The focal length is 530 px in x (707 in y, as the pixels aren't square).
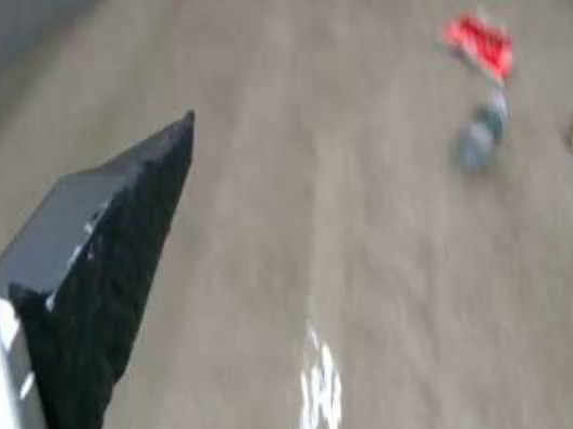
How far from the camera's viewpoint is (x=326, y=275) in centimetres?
69.1

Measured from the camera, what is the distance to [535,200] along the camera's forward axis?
2.672 ft

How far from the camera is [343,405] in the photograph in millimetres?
586

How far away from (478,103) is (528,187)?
0.618 ft

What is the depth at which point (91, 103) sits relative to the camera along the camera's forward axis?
0.852m

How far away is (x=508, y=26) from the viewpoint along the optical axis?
3.896 ft

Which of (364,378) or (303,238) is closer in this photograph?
(364,378)

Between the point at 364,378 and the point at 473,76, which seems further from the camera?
the point at 473,76

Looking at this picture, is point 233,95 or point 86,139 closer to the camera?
point 86,139

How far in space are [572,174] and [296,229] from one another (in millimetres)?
499

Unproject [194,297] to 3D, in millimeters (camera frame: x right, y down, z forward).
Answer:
(-105, 71, 656)

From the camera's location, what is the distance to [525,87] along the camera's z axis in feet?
3.348

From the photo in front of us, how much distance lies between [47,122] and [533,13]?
3.598ft

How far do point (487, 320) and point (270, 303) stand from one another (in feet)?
0.905

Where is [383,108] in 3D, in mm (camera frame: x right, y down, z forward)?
(174, -142, 927)

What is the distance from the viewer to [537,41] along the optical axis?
3.799ft

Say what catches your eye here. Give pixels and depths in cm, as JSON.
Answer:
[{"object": "green label", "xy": [482, 133], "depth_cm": 79.7}, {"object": "red-and-white packet", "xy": [480, 45], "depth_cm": 105.6}]

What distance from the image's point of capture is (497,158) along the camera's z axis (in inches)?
34.22
